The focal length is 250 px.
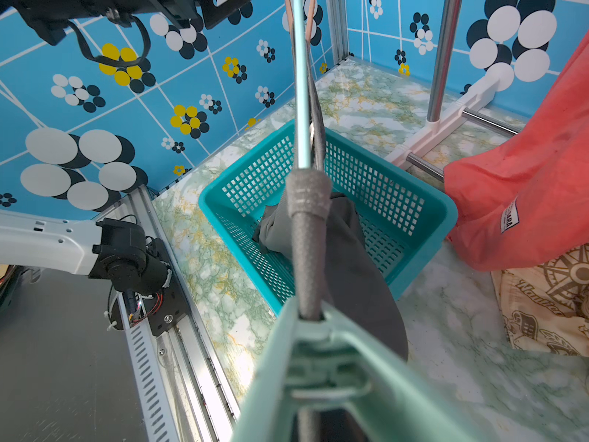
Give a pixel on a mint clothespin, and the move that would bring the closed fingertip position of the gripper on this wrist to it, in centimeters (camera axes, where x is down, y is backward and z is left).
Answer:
[327,363], offset (-1.6, 3.5, -0.5)

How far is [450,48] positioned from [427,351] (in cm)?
41.6

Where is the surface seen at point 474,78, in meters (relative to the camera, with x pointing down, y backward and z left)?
(-0.300, -0.540, -0.405)

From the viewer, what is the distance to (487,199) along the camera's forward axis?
1.207ft

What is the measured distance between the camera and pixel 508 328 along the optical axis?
0.316 metres

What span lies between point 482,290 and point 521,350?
0.252 ft

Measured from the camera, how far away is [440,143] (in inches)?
20.15

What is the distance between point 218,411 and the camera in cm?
35.7

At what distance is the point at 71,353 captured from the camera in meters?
0.459

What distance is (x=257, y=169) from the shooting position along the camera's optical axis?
0.487m

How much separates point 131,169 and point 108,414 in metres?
0.514

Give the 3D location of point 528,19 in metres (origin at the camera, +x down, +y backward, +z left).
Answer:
(-0.335, -0.422, -0.416)

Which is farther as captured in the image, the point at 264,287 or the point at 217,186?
the point at 217,186

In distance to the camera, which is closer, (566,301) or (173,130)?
(566,301)

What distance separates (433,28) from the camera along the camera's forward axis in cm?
54.7

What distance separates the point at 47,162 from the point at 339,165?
0.649 m

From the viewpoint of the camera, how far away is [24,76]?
0.470 metres

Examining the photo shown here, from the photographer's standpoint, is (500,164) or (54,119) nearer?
(500,164)
